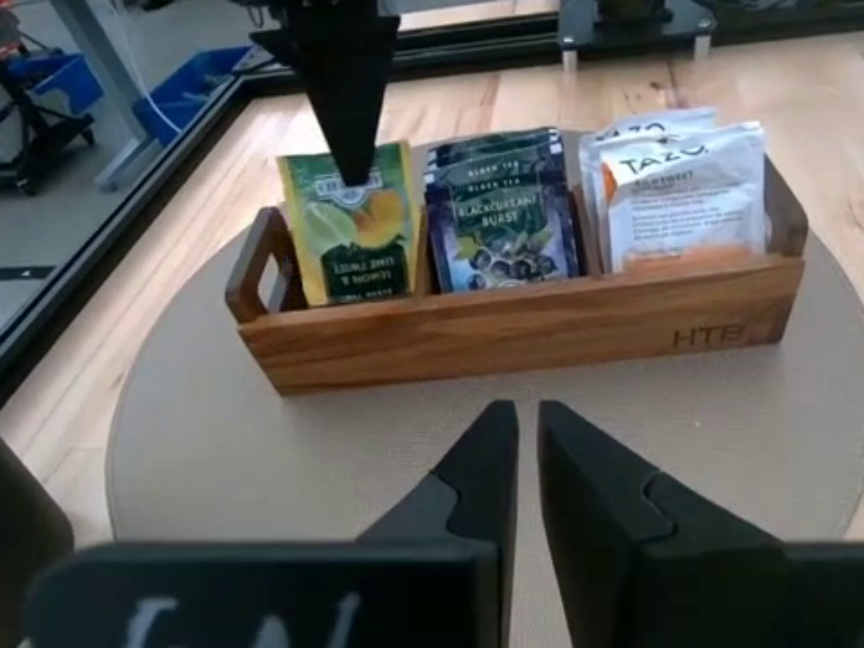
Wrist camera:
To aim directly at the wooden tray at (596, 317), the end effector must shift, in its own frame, down.
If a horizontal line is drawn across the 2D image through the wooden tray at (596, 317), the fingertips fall below it.
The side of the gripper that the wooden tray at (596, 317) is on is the right.
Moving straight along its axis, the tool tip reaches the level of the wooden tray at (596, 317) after 14.1cm.
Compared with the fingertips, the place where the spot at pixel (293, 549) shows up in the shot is lower.
